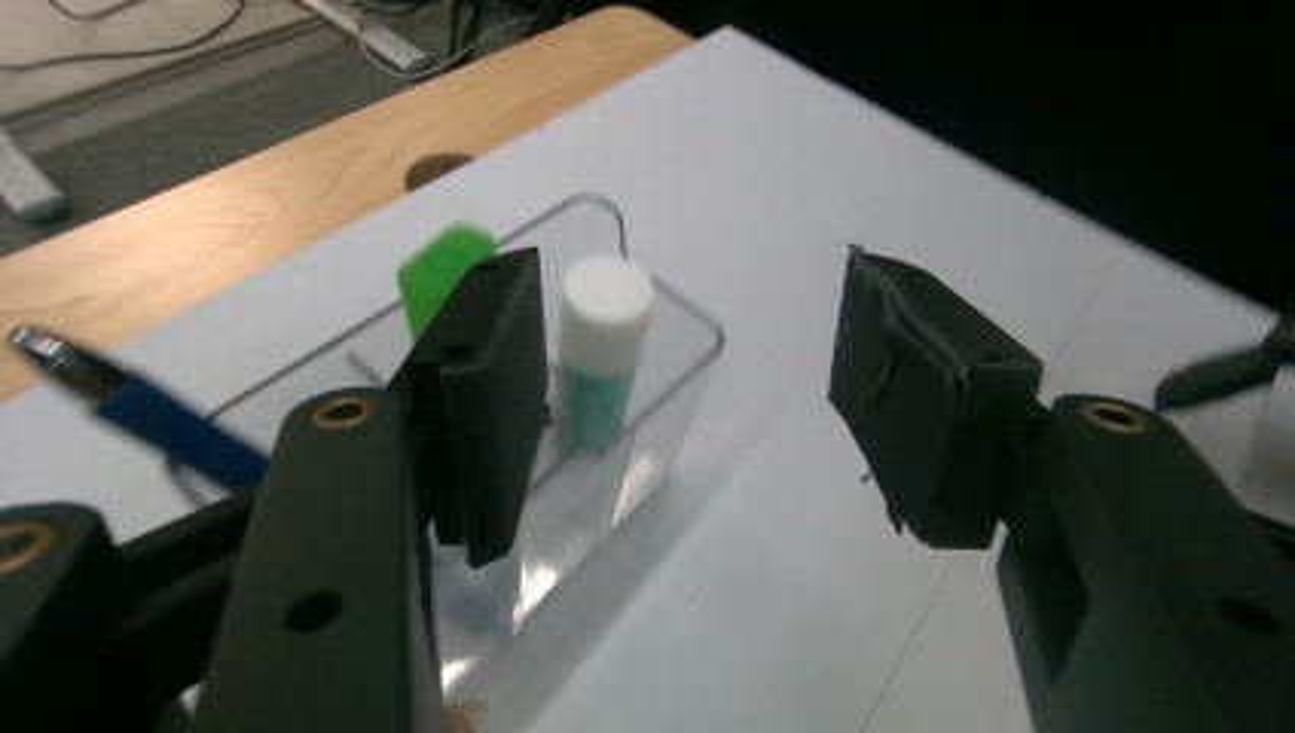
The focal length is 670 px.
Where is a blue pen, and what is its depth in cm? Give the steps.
Position in the image: (154, 419)
Opposite edges: (120, 430), (150, 380)
Span in pixels = sqrt((150 - 120)**2 + (430 - 380)**2) = 58 px
Real span ~ 1.0 cm
Distance from the camera = focal length * real span / span in pixels = 670 * 1.0 / 58 = 11.6 cm
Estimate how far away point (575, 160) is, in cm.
37.1
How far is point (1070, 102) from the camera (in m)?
0.92
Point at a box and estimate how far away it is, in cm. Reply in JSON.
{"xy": [673, 358], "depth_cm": 20.2}
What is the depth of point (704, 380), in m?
0.20
